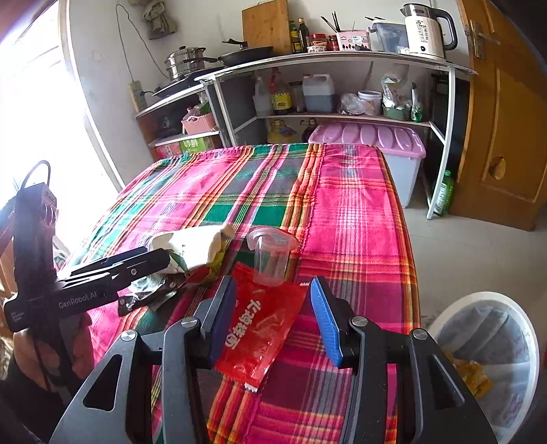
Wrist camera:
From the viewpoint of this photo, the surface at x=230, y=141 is 101.4cm away.
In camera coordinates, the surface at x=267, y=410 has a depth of 10.7cm.
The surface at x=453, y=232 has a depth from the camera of 73.8cm.
